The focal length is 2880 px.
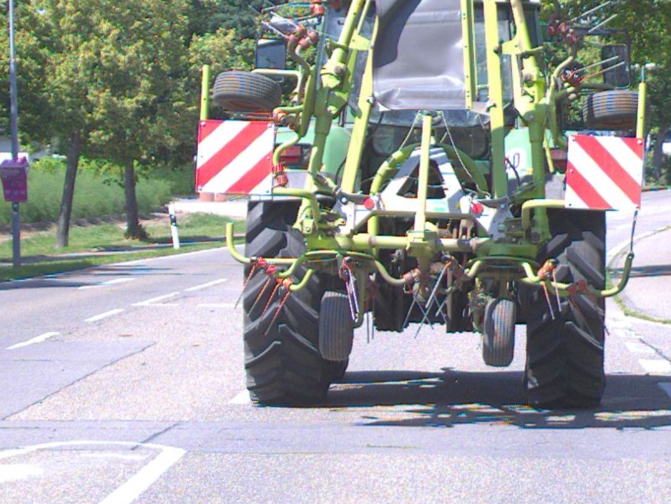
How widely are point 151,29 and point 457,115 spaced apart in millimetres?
57543

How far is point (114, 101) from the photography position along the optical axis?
247 ft

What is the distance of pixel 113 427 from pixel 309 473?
3016mm

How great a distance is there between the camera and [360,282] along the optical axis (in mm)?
16101

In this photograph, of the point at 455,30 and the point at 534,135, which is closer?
the point at 455,30

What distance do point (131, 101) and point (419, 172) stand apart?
57642 mm

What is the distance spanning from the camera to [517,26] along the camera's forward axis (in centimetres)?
1669

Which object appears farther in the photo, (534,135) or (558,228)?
(534,135)

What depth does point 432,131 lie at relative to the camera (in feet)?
60.0

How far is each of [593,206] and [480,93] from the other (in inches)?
34.3

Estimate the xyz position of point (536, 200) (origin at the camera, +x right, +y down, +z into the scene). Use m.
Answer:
(1.15, -0.29, 16.47)

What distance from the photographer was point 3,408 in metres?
18.7

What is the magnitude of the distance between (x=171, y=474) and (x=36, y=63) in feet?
170

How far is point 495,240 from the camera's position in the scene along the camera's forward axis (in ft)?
59.9

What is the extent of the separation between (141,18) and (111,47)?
246 cm

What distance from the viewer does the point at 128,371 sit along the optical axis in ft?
73.7

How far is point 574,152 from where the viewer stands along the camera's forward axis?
17.4m

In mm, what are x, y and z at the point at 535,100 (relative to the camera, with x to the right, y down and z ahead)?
(1141, -863, 16505)

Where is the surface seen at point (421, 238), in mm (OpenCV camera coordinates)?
(491, -72, 16477)

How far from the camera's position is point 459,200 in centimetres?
1642

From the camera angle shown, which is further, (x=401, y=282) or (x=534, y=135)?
(x=534, y=135)
